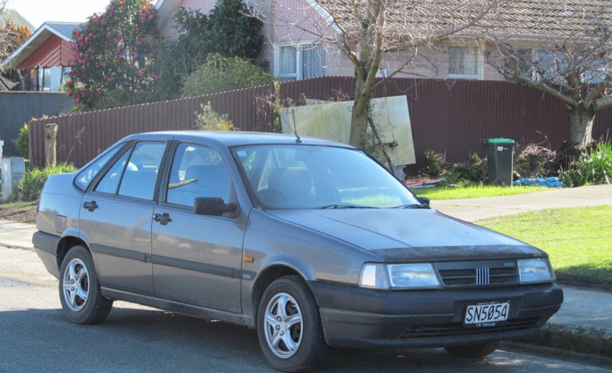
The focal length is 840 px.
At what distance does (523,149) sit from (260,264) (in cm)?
1438

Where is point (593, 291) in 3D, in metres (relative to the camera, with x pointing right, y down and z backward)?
(2.73, 1.00, -8.00)

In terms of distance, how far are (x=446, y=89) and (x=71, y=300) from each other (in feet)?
44.0

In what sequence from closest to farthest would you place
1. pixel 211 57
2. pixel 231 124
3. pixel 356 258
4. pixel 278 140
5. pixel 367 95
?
pixel 356 258, pixel 278 140, pixel 367 95, pixel 231 124, pixel 211 57

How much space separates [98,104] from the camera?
2284cm

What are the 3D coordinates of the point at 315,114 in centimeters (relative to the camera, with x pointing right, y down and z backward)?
(19, -147, -1709)

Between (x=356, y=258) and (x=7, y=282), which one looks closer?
(x=356, y=258)

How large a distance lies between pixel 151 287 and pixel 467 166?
41.9 feet

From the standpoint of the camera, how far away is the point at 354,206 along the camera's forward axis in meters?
6.28

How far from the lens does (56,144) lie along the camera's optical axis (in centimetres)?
1733

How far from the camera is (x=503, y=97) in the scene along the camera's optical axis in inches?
790

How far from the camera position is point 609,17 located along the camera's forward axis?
73.0 ft

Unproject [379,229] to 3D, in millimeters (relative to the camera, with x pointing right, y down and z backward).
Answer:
(495, 287, -5645)

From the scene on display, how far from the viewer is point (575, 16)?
21.6 meters

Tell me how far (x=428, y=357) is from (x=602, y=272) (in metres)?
2.90

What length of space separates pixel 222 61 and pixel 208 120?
12.4 ft

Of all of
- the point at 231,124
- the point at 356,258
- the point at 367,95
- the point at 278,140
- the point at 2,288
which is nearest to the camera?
the point at 356,258

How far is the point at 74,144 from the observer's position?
17734 millimetres

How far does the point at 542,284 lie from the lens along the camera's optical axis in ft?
18.9

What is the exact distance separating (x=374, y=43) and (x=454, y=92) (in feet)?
20.7

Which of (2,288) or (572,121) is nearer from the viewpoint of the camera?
(2,288)

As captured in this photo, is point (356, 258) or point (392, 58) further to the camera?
point (392, 58)

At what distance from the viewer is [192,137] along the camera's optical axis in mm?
6723
